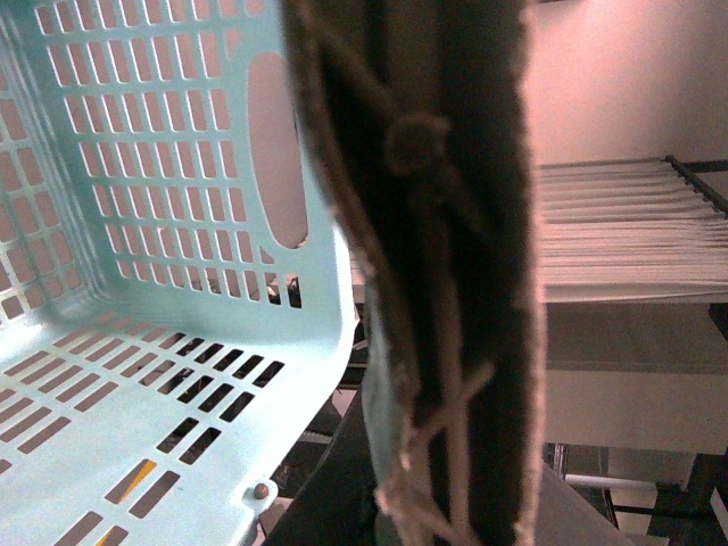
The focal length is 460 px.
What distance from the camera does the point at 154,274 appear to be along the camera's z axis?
330 mm

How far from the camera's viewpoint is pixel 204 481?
0.218 metres

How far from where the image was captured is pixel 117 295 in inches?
13.53

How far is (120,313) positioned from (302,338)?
0.145 metres

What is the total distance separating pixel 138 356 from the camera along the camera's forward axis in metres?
0.296

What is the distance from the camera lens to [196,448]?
0.238 meters

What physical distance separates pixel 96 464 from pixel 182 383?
60mm

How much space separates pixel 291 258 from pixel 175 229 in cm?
9.1

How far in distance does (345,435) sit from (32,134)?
0.323m

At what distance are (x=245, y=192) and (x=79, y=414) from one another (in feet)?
0.525

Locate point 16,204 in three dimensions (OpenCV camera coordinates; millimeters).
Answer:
(-225, -49, 291)

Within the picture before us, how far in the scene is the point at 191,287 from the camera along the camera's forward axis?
321 millimetres

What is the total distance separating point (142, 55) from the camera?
0.870 ft

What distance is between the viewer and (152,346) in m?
0.305

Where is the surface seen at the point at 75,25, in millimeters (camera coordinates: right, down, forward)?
(-172, -151, 268)

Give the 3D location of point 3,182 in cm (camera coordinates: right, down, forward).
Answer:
(-22.6, -6.1, 28.2)

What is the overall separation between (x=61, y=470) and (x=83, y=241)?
171mm

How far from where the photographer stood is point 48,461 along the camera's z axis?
9.16 inches
